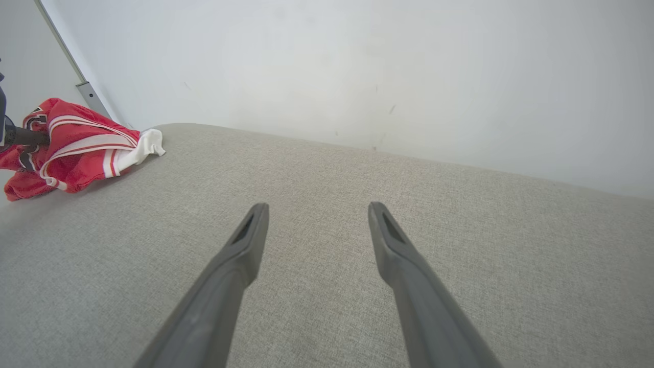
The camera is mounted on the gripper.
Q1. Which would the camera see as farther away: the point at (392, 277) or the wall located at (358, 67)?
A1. wall located at (358, 67)

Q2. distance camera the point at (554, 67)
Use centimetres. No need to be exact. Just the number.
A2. 32

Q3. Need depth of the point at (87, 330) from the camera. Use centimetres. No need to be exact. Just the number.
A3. 18

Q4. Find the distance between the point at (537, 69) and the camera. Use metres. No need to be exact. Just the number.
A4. 0.33

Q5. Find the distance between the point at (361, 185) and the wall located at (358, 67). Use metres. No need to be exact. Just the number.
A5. 0.26

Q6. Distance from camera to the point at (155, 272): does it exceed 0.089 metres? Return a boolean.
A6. true

